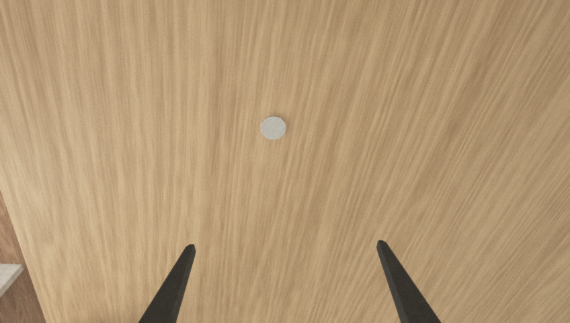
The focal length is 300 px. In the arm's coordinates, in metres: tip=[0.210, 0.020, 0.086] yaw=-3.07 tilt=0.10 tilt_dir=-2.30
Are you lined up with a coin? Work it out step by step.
Coin: pixel (273, 127)
Going straight down, the gripper lands at: (271, 118)
Offset right in the picture ≈ 0.001 m
Offset up in the picture ≈ -0.009 m
Picture right, in the arm's axes = (cos(yaw), sin(yaw)) = (cos(-3.07), sin(-3.07)) = (-0.997, -0.072)
Picture up, in the arm's axes = (-sin(yaw), cos(yaw)) = (0.072, -0.997)
Move = offset right * picture right + offset up * picture up = 0.001 * (-0.997, -0.072) + (-0.009) * (0.072, -0.997) = (-0.002, 0.009) m
New position = tip + move = (0.210, 0.020) + (-0.002, 0.009) = (0.208, 0.029) m
Distance to move = sqrt((-0.002)^2 + 0.009^2) = 0.009 m
Lined up (within 0.02 m)? 0.009 < 0.02, so yes
